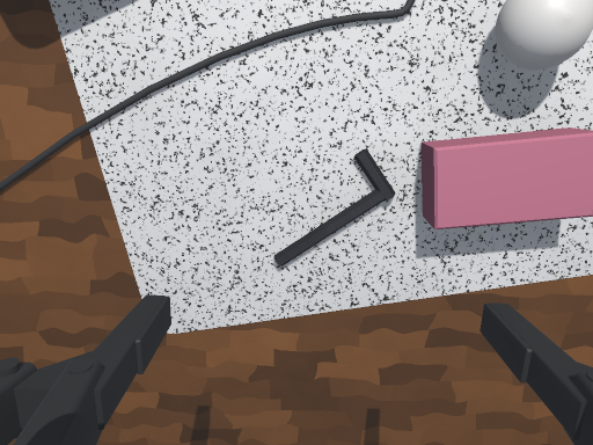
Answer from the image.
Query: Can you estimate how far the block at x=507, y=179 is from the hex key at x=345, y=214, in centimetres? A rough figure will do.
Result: Best guess: 9 cm.
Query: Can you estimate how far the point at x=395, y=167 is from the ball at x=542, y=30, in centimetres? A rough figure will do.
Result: Best guess: 10 cm.
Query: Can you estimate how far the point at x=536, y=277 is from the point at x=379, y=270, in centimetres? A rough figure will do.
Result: Best guess: 10 cm.
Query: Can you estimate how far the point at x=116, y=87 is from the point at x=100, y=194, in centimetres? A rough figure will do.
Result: Best guess: 7 cm.
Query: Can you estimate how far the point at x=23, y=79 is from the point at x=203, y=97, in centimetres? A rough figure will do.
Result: Best guess: 11 cm.
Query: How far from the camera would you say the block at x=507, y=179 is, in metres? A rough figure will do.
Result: Maybe 0.22 m.
